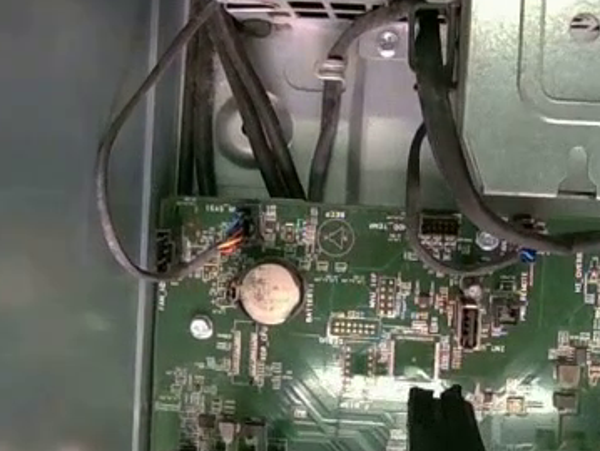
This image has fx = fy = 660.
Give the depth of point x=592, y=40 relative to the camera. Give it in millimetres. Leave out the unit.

130

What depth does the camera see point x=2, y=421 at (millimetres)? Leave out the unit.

160

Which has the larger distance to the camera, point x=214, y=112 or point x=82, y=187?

point x=214, y=112

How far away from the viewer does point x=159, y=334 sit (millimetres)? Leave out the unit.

239

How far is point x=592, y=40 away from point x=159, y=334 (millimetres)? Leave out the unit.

172

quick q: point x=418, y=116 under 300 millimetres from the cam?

yes

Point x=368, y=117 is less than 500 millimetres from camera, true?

yes

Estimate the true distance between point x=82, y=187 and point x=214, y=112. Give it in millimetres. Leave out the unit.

71

